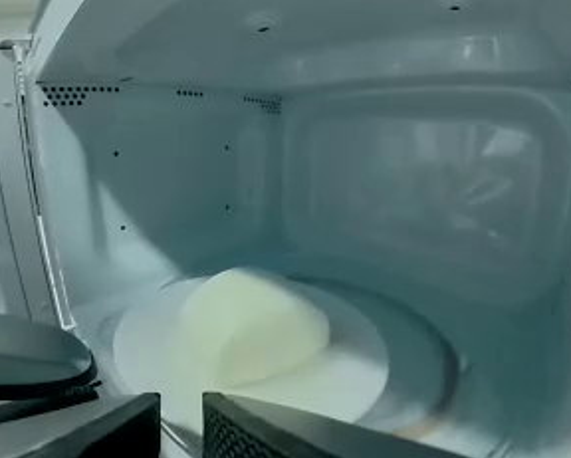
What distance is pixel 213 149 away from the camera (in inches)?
10.84

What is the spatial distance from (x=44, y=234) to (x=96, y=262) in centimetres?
4.6

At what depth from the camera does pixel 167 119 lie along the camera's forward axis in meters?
0.226

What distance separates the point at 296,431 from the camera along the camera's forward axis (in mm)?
74

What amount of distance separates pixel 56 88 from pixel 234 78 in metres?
0.144

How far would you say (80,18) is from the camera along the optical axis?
0.276 feet

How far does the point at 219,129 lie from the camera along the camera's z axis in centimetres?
27.5

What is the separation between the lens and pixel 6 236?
143mm

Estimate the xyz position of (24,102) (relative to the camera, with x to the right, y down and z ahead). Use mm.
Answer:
(-159, -88, 136)

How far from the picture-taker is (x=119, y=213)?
208 mm

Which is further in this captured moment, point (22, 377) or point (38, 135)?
point (38, 135)

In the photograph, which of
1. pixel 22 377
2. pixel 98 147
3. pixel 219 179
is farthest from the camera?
pixel 219 179

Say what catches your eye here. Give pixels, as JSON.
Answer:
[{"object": "white plate", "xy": [379, 363]}]

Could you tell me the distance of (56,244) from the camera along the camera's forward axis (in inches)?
6.58

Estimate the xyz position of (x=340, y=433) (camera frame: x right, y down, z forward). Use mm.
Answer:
(18, 54, 75)

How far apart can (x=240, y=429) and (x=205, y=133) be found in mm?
244

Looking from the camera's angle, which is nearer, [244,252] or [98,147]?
[98,147]

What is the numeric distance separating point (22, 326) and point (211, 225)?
222mm
